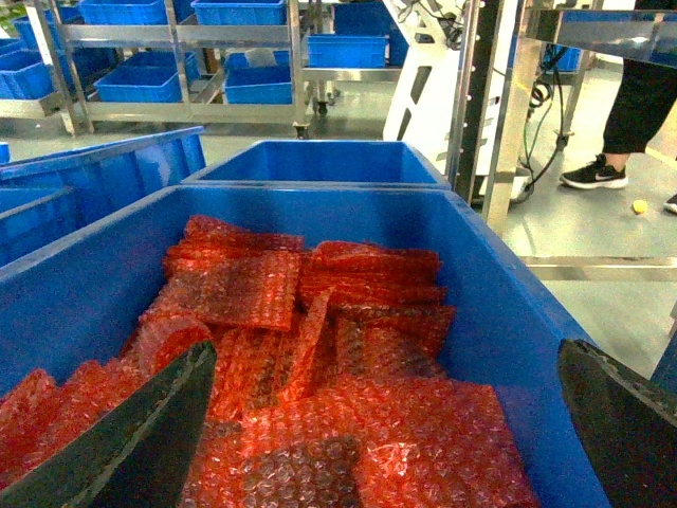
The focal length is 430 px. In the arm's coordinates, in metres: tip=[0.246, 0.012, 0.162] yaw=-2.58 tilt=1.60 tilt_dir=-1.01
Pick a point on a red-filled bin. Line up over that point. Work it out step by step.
Red-filled bin: pixel (318, 349)
Going straight down, the gripper lands: below the picture
Gap right in the picture ≈ -0.032 m
Gap up in the picture ≈ 0.181 m
Picture right, in the arm's axes = (cos(yaw), sin(yaw)) = (cos(-2.58), sin(-2.58)) = (-0.846, -0.533)
Picture up, in the arm's axes = (-sin(yaw), cos(yaw)) = (0.533, -0.846)
Move = gap right × picture right + gap up × picture up = -0.032 × (-0.846, -0.533) + 0.181 × (0.533, -0.846) = (0.124, -0.136) m
Goal = tip + move = (0.246, 0.012) + (0.124, -0.136) = (0.370, -0.124) m
Length of the move = √(0.124² + (-0.136)²) = 0.184 m
Lined up before moving (within 0.02 m)? 0.184 ≥ 0.02, so no
